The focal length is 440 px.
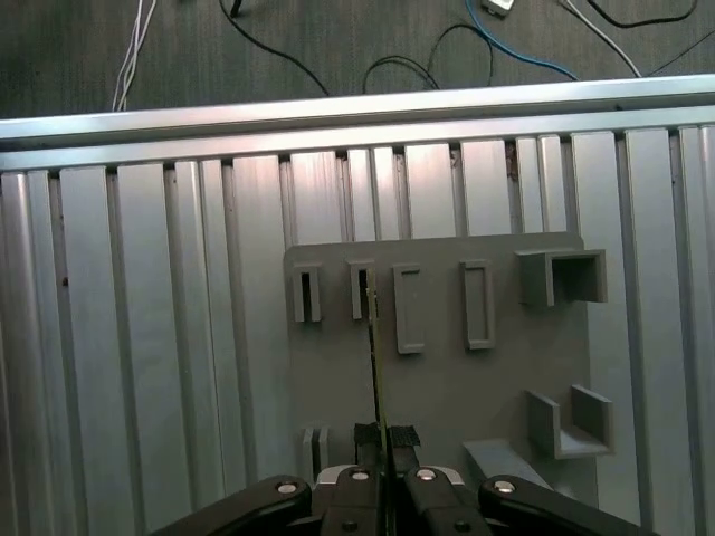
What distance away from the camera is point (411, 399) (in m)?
0.300

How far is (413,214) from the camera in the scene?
1.010 feet

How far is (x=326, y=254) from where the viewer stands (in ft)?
0.980

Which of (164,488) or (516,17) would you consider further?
(516,17)

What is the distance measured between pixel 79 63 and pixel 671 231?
1.348 m

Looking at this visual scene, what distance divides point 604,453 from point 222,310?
0.853ft

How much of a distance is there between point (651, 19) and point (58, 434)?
153.2cm

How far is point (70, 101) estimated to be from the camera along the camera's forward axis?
112.8 cm

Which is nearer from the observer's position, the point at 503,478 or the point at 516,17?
the point at 503,478

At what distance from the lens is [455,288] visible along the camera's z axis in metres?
0.300

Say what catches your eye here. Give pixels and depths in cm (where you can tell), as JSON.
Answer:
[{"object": "ram", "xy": [375, 347]}, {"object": "grey fixture block", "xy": [446, 367], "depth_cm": 30.1}, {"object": "slatted metal table", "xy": [133, 336], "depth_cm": 30.3}]

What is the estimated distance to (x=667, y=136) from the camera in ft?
1.028

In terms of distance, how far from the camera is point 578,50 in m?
1.148

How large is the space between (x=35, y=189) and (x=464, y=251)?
0.978 ft

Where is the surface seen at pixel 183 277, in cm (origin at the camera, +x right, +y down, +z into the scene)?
(-11.9, 0.2, 30.5)

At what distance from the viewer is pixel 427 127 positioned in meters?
0.308

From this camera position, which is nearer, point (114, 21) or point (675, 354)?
point (675, 354)

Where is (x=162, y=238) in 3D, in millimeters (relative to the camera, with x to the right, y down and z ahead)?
(-133, -25, 304)
